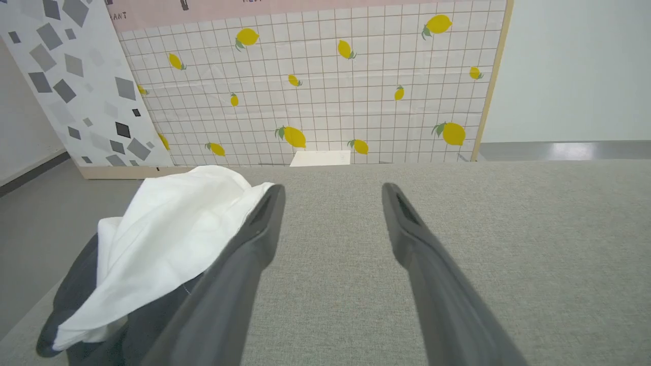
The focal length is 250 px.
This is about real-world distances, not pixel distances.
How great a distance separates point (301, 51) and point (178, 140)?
657 millimetres

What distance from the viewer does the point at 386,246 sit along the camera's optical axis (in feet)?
0.93

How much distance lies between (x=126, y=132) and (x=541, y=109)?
70.05 inches

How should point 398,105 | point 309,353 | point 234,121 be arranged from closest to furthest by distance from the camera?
point 309,353 < point 398,105 < point 234,121

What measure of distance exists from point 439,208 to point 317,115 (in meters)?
0.69

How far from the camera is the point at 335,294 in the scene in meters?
0.24

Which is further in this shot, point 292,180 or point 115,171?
point 115,171

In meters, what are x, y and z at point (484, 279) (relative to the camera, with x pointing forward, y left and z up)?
(0.237, -0.157, -0.103)

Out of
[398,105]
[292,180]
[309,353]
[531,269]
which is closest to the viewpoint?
[309,353]

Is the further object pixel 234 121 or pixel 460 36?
pixel 234 121

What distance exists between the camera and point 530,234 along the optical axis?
282 mm

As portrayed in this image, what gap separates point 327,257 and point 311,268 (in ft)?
0.07

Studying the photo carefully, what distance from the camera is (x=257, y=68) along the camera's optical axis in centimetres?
87.4

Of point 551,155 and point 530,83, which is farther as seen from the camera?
point 551,155

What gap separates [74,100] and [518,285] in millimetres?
1512

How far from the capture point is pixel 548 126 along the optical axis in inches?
41.29

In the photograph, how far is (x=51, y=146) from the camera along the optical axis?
1.43 m

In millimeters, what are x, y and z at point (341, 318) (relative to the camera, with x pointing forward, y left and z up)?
(220, -17, -128)

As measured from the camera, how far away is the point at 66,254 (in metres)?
0.86

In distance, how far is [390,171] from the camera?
43.3 centimetres

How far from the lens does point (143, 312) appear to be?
22.3cm

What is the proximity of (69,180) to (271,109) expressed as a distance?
1.25 meters

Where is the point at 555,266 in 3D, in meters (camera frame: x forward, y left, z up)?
(0.243, -0.236, -0.094)
